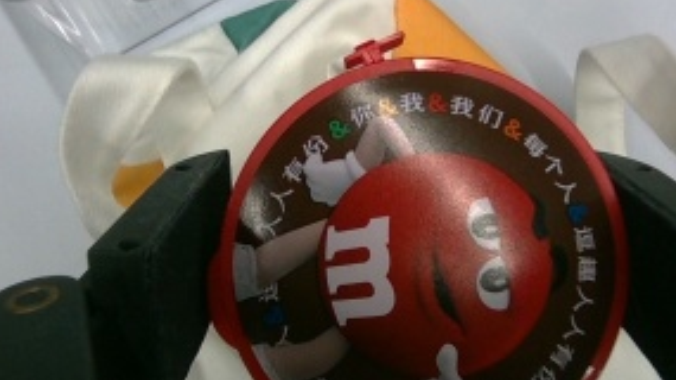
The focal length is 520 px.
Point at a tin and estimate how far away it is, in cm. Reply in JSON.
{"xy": [418, 250], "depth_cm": 7.7}
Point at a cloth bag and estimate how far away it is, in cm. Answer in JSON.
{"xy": [217, 103], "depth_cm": 19.3}
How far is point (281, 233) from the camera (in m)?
0.079
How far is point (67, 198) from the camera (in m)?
0.230
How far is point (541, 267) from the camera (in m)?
0.077
